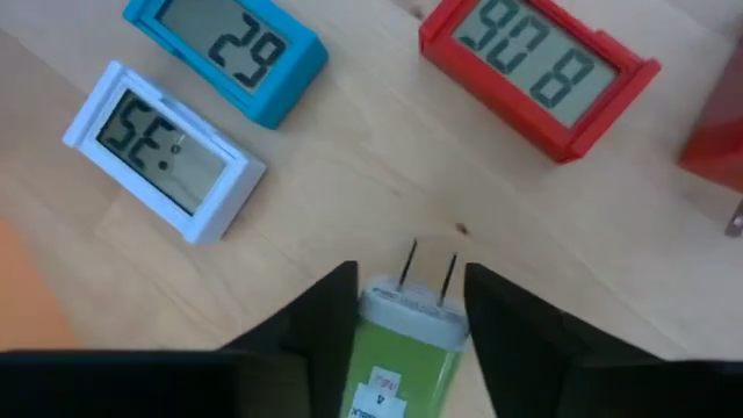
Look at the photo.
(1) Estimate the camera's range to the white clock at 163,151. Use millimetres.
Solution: Looks like 130 millimetres.
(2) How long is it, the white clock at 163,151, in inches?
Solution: Around 2.5 inches long.
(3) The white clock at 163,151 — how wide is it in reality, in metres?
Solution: I'd estimate 0.035 metres.
